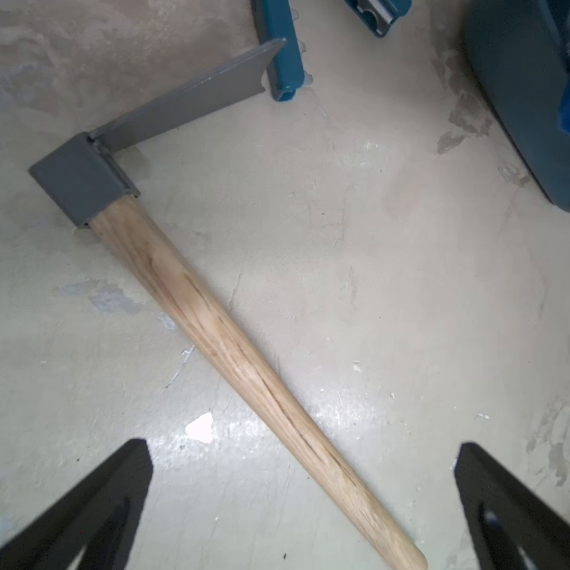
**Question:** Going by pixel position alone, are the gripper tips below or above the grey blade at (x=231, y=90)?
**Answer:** below

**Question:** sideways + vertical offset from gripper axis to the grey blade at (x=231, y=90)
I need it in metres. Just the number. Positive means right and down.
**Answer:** -0.042, -0.095

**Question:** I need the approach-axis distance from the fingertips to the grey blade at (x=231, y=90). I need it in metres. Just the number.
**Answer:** 0.136

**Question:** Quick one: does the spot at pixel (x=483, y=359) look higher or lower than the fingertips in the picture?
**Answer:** higher

